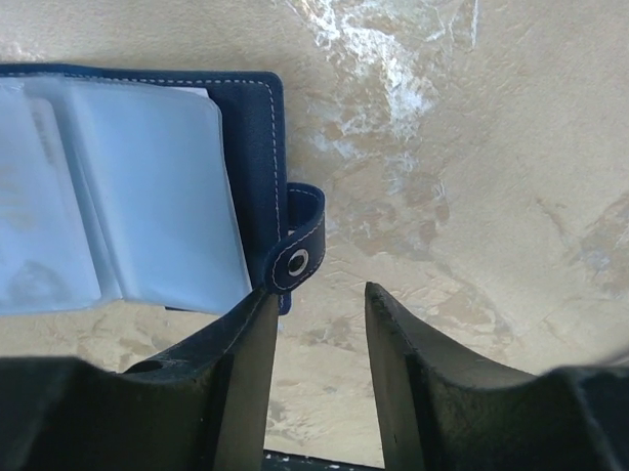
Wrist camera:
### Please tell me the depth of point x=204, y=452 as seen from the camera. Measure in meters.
0.064 m

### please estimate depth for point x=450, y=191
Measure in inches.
7.5 in

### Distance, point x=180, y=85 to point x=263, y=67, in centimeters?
3.2 cm

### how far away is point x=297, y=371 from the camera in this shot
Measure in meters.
0.241 m

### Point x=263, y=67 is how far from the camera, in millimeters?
150 mm

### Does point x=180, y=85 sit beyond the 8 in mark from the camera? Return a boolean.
False

